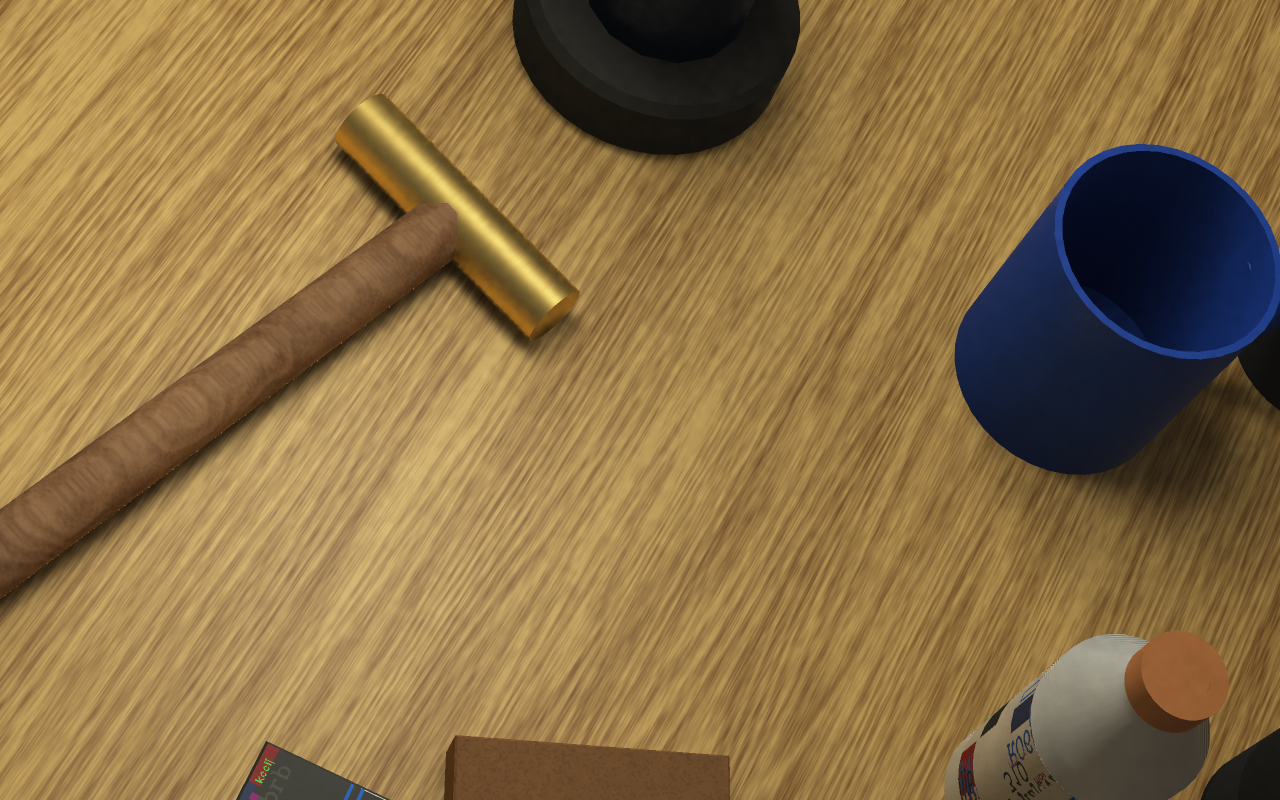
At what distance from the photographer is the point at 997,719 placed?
2.707ft

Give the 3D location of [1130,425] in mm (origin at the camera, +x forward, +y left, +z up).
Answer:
(893, -187, -10)

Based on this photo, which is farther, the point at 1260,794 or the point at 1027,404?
the point at 1027,404

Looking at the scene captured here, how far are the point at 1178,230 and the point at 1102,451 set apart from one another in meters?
0.091

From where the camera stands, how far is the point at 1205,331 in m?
0.920

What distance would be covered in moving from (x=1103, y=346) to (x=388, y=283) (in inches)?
10.40

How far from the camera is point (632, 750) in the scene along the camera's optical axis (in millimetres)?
816

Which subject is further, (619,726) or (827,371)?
(827,371)

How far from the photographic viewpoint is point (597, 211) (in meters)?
0.934

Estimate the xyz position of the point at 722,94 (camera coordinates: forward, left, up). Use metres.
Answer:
(0.929, -0.033, 0.121)

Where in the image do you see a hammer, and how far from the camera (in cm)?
[298, 334], 85.2 cm

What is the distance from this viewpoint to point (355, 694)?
2.704 ft

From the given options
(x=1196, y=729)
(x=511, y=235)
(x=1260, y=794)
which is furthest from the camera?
(x=511, y=235)

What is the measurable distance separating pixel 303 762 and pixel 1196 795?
1.322 ft

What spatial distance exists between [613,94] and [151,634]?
0.911 feet

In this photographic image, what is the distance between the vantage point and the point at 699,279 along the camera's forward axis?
0.931m

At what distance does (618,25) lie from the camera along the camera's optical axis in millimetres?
922

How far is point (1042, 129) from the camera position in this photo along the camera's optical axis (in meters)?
1.004
